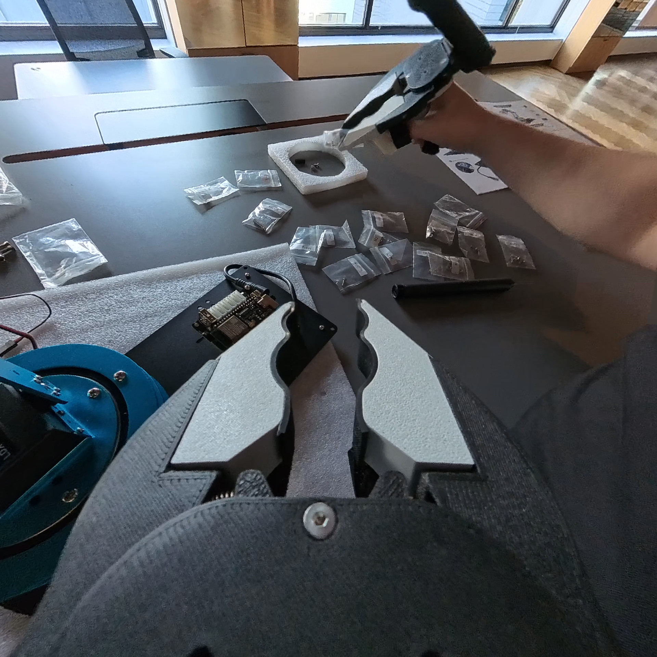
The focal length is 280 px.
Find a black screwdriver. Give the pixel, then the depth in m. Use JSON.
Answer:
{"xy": [451, 288], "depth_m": 0.328}

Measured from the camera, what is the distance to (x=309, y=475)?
0.721ft

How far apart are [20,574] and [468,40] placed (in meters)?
0.54

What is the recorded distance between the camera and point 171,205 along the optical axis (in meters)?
0.36

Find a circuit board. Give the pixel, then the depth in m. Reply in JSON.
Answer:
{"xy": [234, 314], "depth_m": 0.239}

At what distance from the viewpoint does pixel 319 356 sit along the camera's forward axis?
0.27 meters

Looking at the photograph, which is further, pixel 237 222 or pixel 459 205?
pixel 459 205

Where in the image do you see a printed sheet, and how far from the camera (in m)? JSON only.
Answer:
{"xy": [473, 170], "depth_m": 0.496}

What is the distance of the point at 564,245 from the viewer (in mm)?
417

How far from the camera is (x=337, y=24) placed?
297.6cm

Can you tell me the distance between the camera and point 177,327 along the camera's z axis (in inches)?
10.28

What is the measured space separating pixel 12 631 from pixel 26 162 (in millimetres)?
497

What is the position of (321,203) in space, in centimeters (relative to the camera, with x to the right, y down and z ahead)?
(-1.0, -18.1, 40.0)

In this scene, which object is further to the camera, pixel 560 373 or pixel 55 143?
pixel 55 143

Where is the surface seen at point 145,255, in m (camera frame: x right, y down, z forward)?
(-0.207, -0.082, 0.312)

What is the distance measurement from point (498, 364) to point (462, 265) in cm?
14.1

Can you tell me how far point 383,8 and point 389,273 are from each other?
176.39 inches

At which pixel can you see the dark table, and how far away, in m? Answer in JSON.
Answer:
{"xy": [462, 337], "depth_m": 0.309}

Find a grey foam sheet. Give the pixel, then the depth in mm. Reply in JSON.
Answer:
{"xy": [106, 306], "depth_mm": 271}

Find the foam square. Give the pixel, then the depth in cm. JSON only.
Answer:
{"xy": [341, 174], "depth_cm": 42.1}

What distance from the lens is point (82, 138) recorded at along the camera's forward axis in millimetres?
406

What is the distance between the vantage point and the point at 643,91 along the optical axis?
4152mm
